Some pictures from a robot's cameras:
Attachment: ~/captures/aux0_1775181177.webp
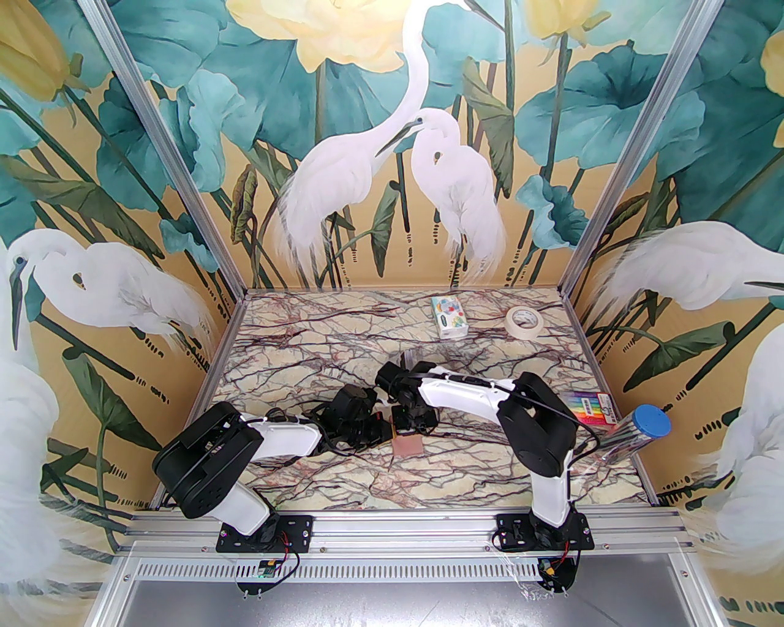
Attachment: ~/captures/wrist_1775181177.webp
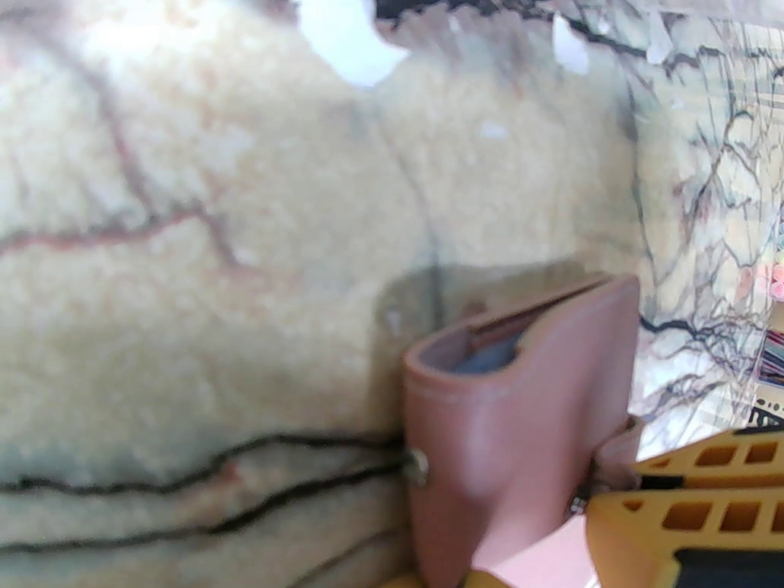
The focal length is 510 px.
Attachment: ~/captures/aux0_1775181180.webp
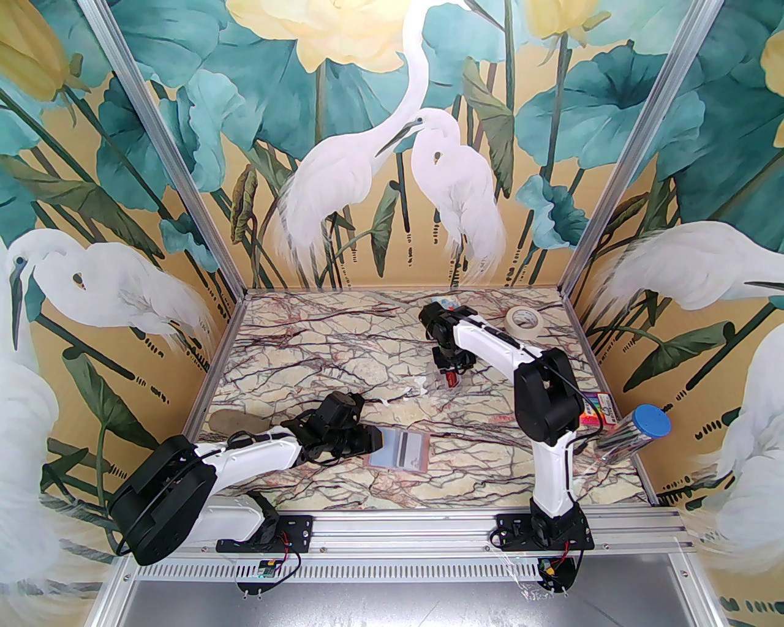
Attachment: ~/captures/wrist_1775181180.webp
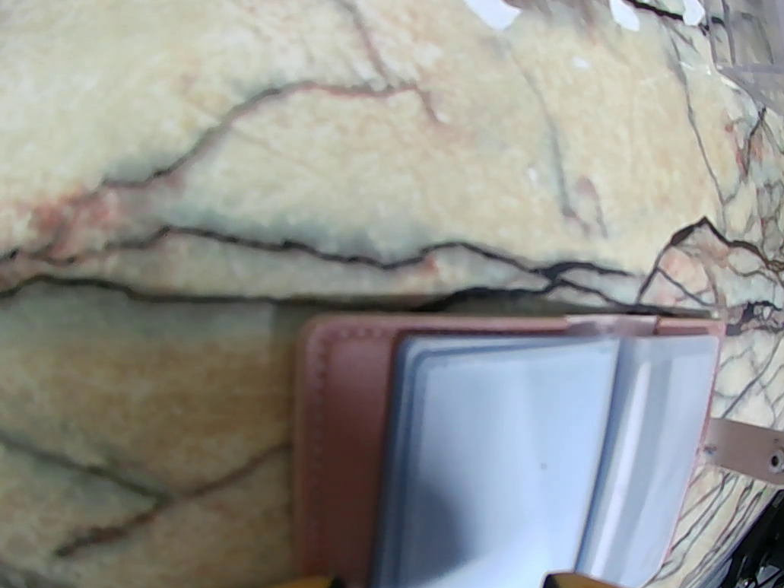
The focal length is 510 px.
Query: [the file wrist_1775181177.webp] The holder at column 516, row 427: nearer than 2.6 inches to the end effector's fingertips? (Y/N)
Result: Y
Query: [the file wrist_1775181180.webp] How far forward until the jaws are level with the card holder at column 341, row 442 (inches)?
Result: About 0.3 inches
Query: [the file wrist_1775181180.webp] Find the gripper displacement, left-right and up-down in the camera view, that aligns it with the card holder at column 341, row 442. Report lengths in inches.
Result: 0.5 inches left; 1.1 inches up
